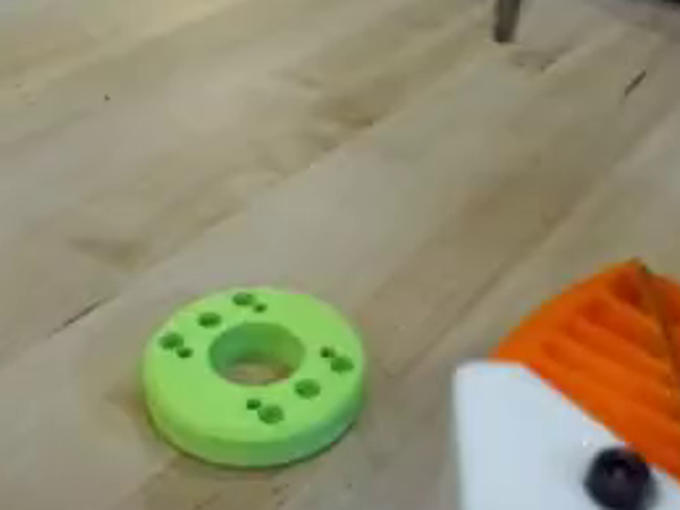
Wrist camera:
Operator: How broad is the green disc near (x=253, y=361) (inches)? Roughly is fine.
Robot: 3
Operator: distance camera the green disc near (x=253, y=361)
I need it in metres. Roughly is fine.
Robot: 0.40
